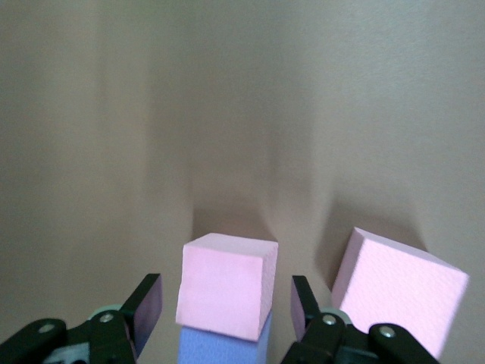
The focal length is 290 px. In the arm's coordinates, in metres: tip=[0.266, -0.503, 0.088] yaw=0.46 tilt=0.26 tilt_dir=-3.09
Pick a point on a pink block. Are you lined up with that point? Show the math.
Pink block: at (228, 271)
Spot straight below the gripper: (239, 280)
Gap right in the image ≈ -0.007 m
Gap up in the image ≈ 0.006 m
Image right, in the arm's axes = (cos(yaw), sin(yaw)) = (cos(0.46), sin(0.46)) = (0.896, 0.444)
Image up, in the arm's axes = (-sin(yaw), cos(yaw)) = (-0.444, 0.896)
Move = gap right × image right + gap up × image up = -0.007 × (0.896, 0.444) + 0.006 × (-0.444, 0.896) = (-0.009, 0.002) m
Goal = tip + move = (0.266, -0.503) + (-0.009, 0.002) = (0.257, -0.501) m
Distance to move = √((-0.009)² + 0.002²) = 0.009 m
Lined up (within 0.02 m)? 0.009 < 0.02, so yes
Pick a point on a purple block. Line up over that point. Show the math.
Purple block: at (201, 346)
Spot straight below the gripper: (239, 280)
Gap right in the image ≈ -0.026 m
Gap up in the image ≈ -0.045 m
Image right, in the arm's axes = (cos(yaw), sin(yaw)) = (cos(0.46), sin(0.46)) = (0.896, 0.444)
Image up, in the arm's axes = (-sin(yaw), cos(yaw)) = (-0.444, 0.896)
Move = gap right × image right + gap up × image up = -0.026 × (0.896, 0.444) + (-0.045) × (-0.444, 0.896) = (-0.003, -0.052) m
Goal = tip + move = (0.266, -0.503) + (-0.003, -0.052) = (0.263, -0.555) m
Distance to move = √((-0.003)² + (-0.052)²) = 0.052 m
Already lined up (within 0.02 m)? 0.052 ≥ 0.02, so no
